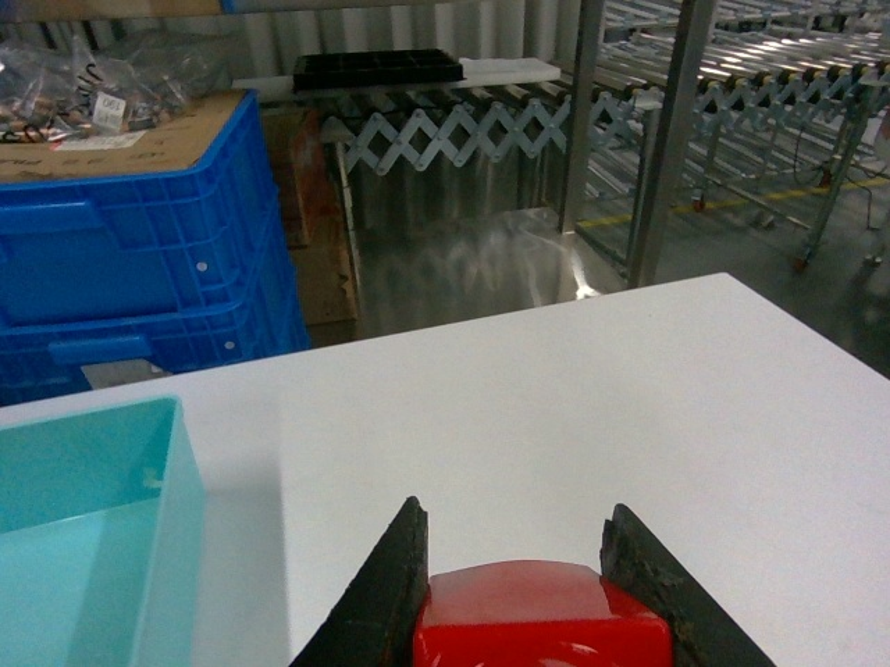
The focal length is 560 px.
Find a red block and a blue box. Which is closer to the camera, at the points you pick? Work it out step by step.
Red block: at (523, 612), depth ~ 7.1 cm
Blue box: at (100, 487), depth ~ 44.1 cm
Comparison: 7.1 < 44.1
Closer: red block
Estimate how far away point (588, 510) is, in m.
0.458
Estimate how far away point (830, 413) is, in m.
0.542
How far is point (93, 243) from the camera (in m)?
0.571
